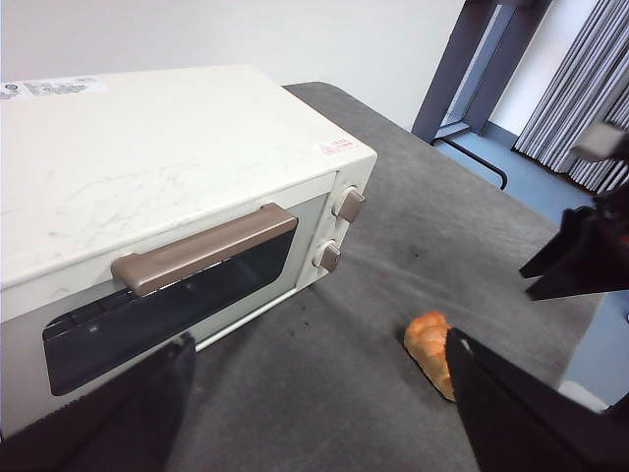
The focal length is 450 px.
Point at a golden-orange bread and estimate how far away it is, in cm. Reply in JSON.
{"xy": [427, 331], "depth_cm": 52.9}
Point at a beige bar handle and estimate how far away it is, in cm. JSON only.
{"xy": [144, 272], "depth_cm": 26.6}
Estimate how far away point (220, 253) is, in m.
0.300
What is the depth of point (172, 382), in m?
0.105
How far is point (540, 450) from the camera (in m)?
0.077
